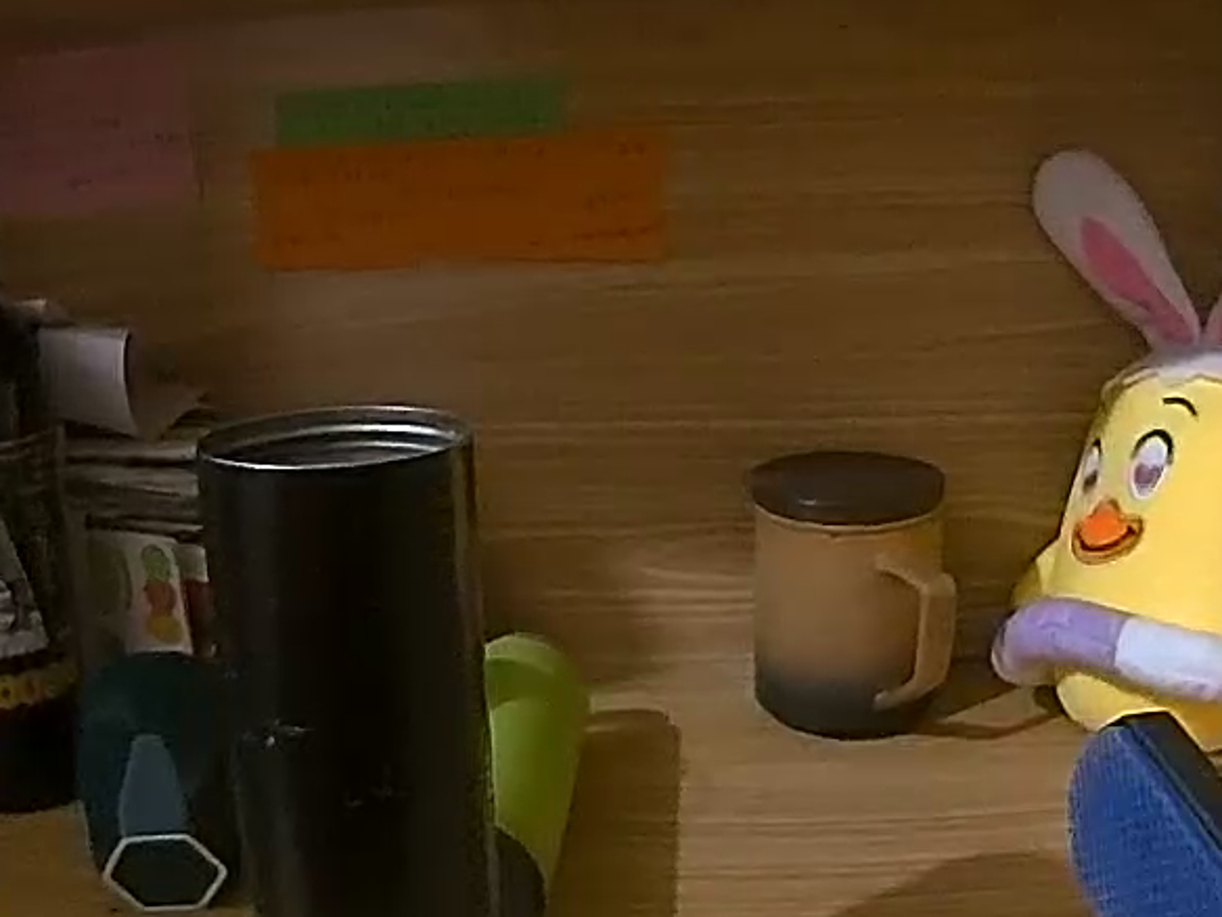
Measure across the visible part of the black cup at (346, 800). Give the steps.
Real span ≈ 5.9 cm
Edges: (238, 807), (489, 792)
Span in pixels = √((489 − 238)² + (807 − 792)²) = 251 px
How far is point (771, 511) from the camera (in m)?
0.565
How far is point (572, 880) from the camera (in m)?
0.464
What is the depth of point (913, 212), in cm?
60.3
